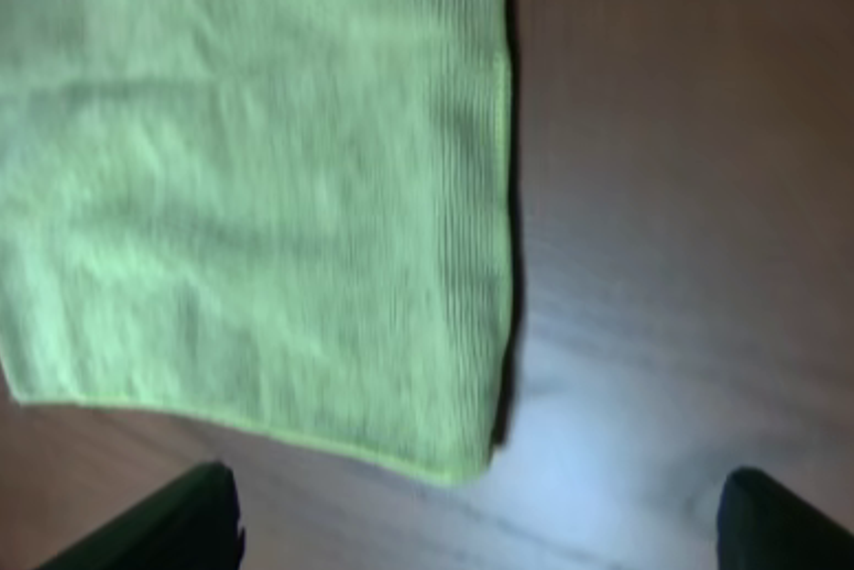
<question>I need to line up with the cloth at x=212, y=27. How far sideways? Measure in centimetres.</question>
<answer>Left: 10.1 centimetres.</answer>
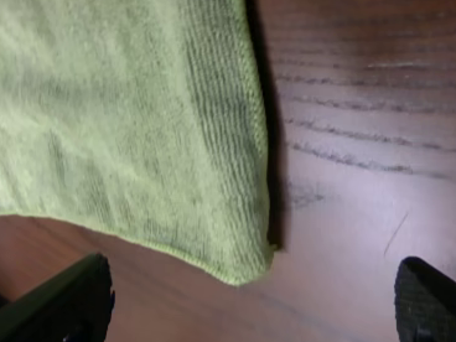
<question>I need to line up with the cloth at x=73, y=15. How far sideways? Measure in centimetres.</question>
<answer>Left: 8.2 centimetres.</answer>
